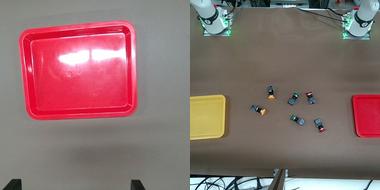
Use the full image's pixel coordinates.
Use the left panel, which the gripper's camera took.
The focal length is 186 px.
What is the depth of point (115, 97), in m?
0.558
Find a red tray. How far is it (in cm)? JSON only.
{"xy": [80, 69], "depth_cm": 55.5}
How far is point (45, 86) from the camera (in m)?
0.574
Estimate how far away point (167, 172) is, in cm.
58.0
